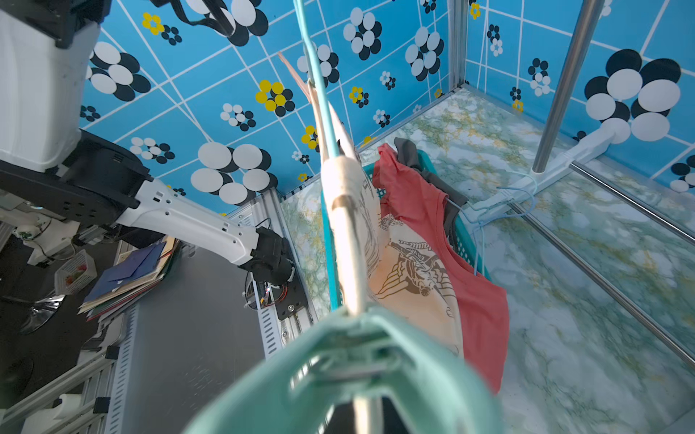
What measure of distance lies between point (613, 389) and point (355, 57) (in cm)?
82.1

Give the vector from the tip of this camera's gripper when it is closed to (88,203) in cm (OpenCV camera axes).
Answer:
(-34.8, -6.1, 21.3)

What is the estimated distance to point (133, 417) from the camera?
0.495 metres

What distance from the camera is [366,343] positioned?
7.4 cm

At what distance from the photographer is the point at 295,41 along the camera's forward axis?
595 millimetres

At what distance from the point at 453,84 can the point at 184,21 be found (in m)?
0.777

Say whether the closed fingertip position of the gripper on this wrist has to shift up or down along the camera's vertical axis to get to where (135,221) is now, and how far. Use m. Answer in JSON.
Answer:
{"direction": "up", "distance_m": 0.038}

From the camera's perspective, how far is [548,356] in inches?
15.24

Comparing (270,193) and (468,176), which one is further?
(270,193)

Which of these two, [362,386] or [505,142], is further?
[505,142]

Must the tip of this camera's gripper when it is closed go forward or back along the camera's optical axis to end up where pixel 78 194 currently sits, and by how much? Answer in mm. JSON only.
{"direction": "forward", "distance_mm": 201}

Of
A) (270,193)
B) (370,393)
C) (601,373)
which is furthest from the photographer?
(270,193)

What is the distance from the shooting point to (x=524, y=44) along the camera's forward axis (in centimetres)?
59.3

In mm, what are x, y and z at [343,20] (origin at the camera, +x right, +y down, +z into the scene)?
(-45, -453, 614)

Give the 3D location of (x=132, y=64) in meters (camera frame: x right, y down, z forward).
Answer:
(-0.472, -0.284, 0.497)

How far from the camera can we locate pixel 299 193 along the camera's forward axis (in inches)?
29.18

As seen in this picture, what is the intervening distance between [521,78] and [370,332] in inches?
31.35

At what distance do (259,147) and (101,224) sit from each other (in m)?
0.435

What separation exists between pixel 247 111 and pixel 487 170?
2.094ft

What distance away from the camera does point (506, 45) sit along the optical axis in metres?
0.634

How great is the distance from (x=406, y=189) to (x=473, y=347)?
0.960ft

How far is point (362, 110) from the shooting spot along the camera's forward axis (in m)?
0.797

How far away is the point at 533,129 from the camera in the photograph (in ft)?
2.085

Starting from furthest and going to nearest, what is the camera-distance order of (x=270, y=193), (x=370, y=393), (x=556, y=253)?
(x=270, y=193) → (x=556, y=253) → (x=370, y=393)

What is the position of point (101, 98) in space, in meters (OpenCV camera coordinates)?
(-0.548, -0.223, 0.509)

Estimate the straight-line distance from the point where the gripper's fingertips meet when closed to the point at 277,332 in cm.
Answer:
49.5

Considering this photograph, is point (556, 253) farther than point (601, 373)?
Yes
